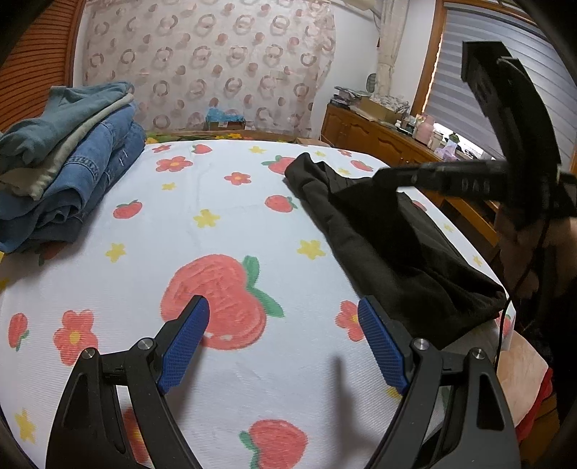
Operator: For this image, determine the depth of the white strawberry-and-flower bedsheet at [216, 188].
Robot: 24.2 cm.
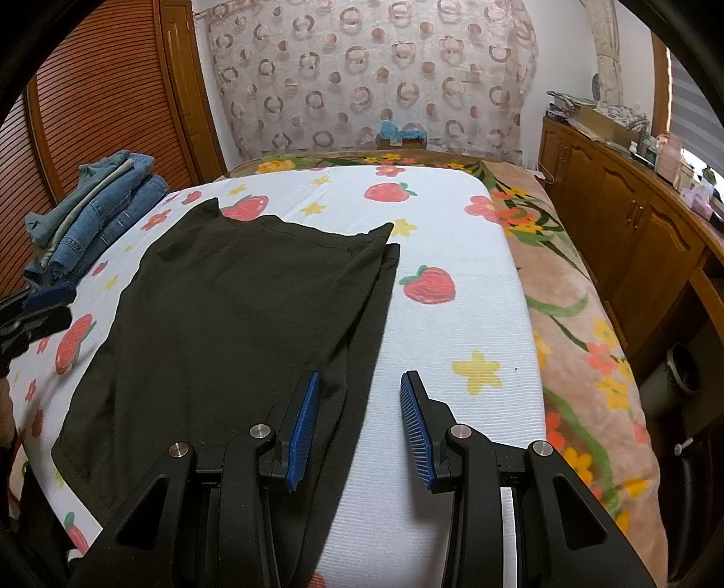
Operator: For this image, determine the depth of the floral blanket at [588, 339].
Robot: 41.4 cm.
